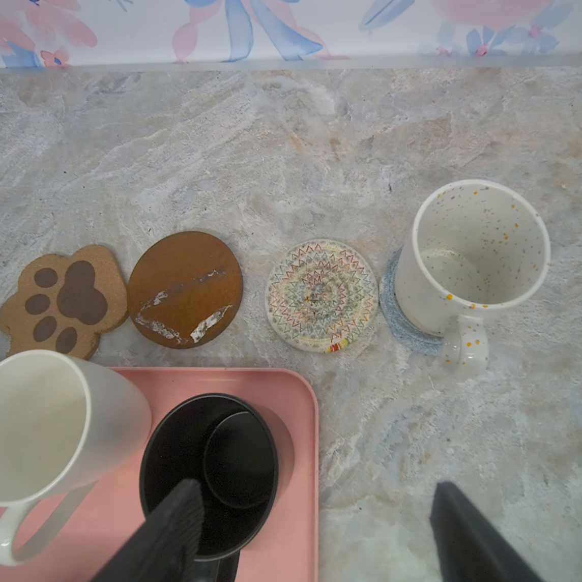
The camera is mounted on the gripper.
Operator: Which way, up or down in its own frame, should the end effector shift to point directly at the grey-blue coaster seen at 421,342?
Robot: The gripper should go down.
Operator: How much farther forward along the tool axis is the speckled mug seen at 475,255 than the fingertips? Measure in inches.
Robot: 9.3 in forward.
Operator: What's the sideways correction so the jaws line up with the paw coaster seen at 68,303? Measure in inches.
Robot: 9.8 in to the left.
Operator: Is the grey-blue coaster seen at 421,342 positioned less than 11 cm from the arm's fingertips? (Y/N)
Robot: N
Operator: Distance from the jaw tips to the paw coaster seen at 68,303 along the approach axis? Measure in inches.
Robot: 9.3 in.
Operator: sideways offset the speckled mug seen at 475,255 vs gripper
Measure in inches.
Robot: About 5.5 in to the right.
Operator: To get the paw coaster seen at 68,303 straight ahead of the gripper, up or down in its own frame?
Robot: Move down.
